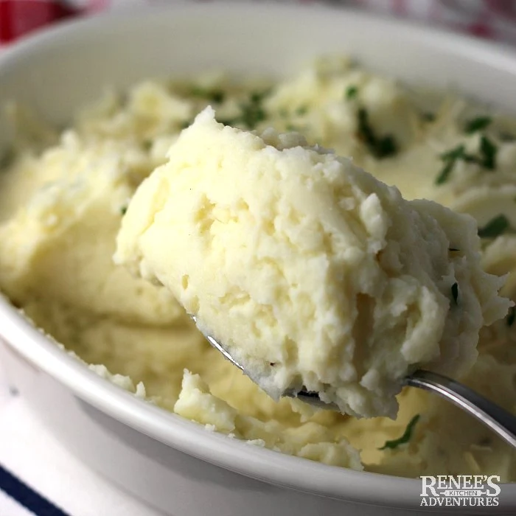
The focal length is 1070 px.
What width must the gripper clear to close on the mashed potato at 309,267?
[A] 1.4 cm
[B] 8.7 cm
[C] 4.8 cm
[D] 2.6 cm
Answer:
C
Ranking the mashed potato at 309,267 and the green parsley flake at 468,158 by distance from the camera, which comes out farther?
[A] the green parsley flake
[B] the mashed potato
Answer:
A
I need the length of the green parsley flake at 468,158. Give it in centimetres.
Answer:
1.9 cm.
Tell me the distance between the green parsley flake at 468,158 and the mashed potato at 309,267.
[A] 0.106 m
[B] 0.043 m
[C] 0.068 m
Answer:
A
